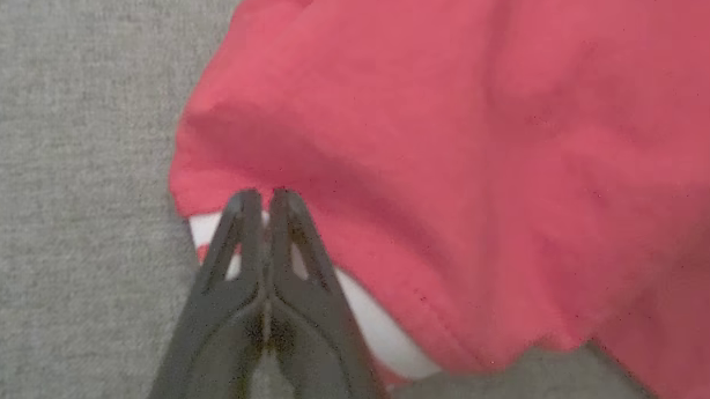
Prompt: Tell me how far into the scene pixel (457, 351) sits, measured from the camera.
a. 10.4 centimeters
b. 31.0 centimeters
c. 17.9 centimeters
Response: a

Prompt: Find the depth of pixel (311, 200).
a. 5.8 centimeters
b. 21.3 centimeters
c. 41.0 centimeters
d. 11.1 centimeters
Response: d

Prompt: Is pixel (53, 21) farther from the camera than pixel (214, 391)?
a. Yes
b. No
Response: a

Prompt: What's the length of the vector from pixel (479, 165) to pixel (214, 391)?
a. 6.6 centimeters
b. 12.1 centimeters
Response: a

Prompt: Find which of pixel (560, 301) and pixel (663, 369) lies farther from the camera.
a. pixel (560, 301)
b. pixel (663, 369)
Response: b

